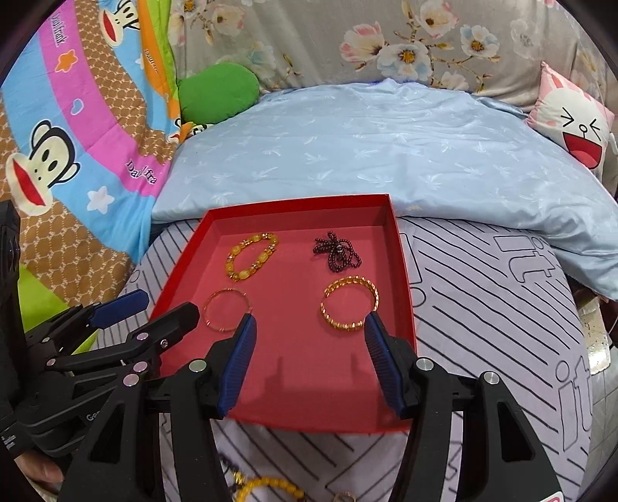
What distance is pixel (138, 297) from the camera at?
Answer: 159 millimetres
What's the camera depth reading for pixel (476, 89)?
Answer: 614 millimetres
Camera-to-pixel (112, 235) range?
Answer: 345 millimetres
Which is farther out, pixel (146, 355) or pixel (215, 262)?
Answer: Pixel (215, 262)
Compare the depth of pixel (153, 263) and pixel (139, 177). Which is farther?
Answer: Pixel (139, 177)
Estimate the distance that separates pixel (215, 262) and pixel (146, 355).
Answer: 226 millimetres
